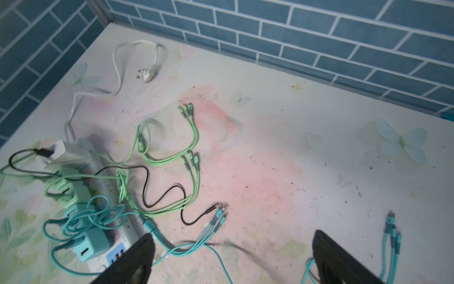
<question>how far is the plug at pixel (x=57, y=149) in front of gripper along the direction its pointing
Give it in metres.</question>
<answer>0.208 metres</answer>
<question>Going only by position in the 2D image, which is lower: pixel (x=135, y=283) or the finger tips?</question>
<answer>pixel (x=135, y=283)</answer>
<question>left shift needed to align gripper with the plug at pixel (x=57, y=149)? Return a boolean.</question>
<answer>true</answer>
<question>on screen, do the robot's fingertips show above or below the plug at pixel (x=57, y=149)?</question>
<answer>below</answer>
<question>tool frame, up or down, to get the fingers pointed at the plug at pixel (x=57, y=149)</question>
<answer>down</answer>
